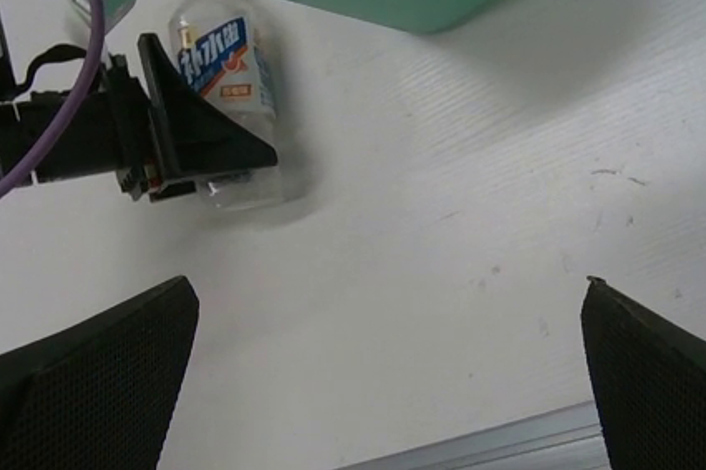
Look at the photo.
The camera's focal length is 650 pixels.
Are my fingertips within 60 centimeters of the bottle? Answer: yes
